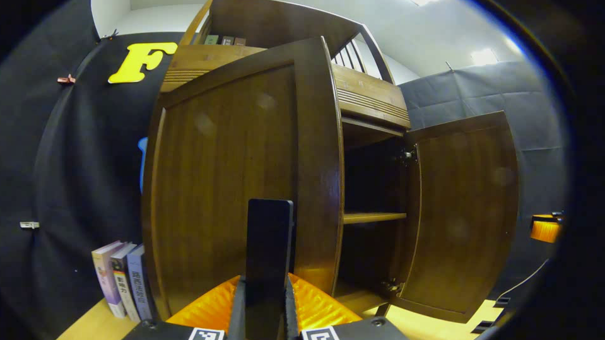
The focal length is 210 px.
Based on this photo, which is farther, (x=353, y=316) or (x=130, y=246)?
(x=130, y=246)

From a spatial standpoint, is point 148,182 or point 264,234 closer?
point 264,234

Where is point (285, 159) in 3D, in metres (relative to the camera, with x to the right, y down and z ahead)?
(-0.013, -0.009, 0.161)

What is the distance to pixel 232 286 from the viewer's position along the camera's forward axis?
105 millimetres

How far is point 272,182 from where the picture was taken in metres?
0.16

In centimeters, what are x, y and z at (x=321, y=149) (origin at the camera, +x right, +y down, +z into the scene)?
(1.4, -1.7, 14.6)

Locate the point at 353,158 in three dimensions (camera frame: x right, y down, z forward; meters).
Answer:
(0.183, -0.049, 0.703)

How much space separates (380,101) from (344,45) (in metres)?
0.56

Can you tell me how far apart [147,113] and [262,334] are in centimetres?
89.6

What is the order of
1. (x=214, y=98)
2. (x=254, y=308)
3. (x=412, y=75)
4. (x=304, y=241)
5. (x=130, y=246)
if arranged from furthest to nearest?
(x=412, y=75)
(x=130, y=246)
(x=214, y=98)
(x=304, y=241)
(x=254, y=308)

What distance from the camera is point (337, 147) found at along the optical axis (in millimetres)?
141

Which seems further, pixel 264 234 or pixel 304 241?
pixel 304 241

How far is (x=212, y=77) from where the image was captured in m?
0.21

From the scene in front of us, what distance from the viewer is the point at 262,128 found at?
0.564 ft

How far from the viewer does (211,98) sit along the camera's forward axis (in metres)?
0.21

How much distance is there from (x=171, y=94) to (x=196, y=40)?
16.34 inches

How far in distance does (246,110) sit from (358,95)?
33.8 centimetres

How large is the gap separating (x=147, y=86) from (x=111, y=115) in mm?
223

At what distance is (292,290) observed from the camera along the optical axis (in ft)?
0.34

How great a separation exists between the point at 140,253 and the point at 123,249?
2.76 inches

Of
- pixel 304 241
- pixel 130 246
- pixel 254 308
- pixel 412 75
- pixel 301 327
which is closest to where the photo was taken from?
pixel 301 327

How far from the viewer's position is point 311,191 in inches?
5.72

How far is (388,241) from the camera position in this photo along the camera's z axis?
50.8 cm
